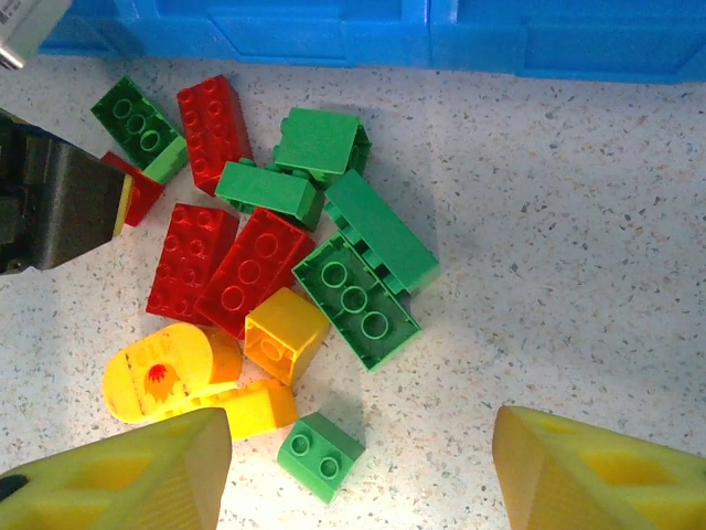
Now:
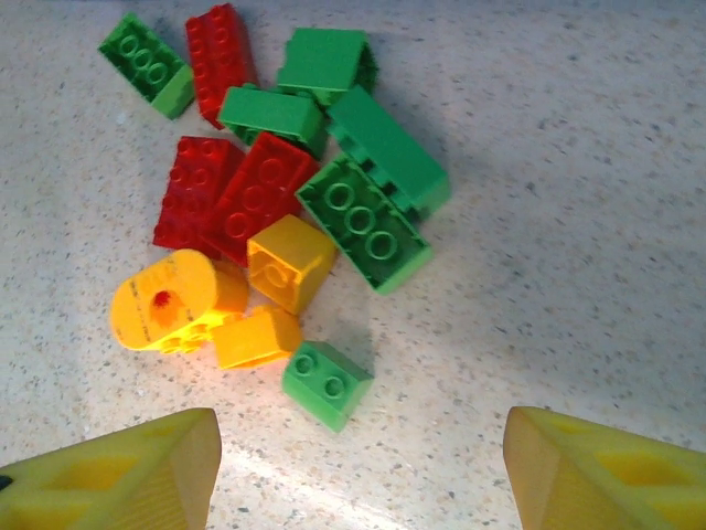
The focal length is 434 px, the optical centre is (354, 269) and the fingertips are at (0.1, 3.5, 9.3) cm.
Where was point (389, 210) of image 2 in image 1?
[382, 291]
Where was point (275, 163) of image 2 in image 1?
[271, 238]
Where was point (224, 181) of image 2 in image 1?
[219, 252]
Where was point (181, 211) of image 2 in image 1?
[175, 280]
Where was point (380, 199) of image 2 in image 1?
[373, 280]
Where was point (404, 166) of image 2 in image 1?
[396, 250]
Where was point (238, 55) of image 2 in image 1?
[232, 127]
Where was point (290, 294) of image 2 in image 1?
[284, 367]
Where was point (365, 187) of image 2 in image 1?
[359, 267]
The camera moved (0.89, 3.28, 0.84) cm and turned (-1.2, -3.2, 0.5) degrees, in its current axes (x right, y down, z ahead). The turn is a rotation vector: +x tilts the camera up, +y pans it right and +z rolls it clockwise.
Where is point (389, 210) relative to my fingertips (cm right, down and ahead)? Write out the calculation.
Same point in image 1: (382, 291)
Lens distortion: small
Corrected for the turn = (382, 291) rotated by (1.2, 3.2, -0.5) degrees = (407, 282)
Shift in y = 282 - 210 = 72 px
Pixels from centre = 282 - 269 = 13 px
Depth = (focal length · move down - pixels from centre · move ahead) / shift = (434 · 3.28 - 13 · 0.84) / 72 = (1423.52 - 10.92) / 72 = 1412.6 / 72 = 19.6 cm
Right of the camera = (x - centre x) · depth / focal length = (389 - 354) · 19.6 / 434 = 1.6 cm
Down from the camera = (y - centre y) · depth / focal length = (210 - 269) · 19.6 / 434 = -2.7 cm
From the fingertips = (right, down, depth) - fingertips = (1.6, -2.7, 19.6) - (0.1, 3.5, 9.3) = (1.5, -6.2, 10.3) cm
Would closing now pinch that exact spot? no
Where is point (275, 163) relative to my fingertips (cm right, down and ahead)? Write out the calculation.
Same point in image 1: (271, 238)
Lens distortion: small
Corrected for the turn = (271, 238) rotated by (1.2, 3.2, -0.5) degrees = (295, 230)
Shift in y = 230 - 163 = 67 px
Pixels from centre = 230 - 269 = -39 px
Depth = (focal length · move down - pixels from centre · move ahead) / shift = (434 · 3.28 - (-39) · 0.84) / 67 = (1423.52 - (-32.76)) / 67 = 1456.28 / 67 = 21.7 cm
Right of the camera = (x - centre x) · depth / focal length = (275 - 354) · 21.7 / 434 = -3.9 cm
Down from the camera = (y - centre y) · depth / focal length = (163 - 269) · 21.7 / 434 = -5.3 cm
From the fingertips = (right, down, depth) - fingertips = (-3.9, -5.3, 21.7) - (0.1, 3.5, 9.3) = (-4.0, -8.8, 12.4) cm
Would closing now pinch that exact spot? no
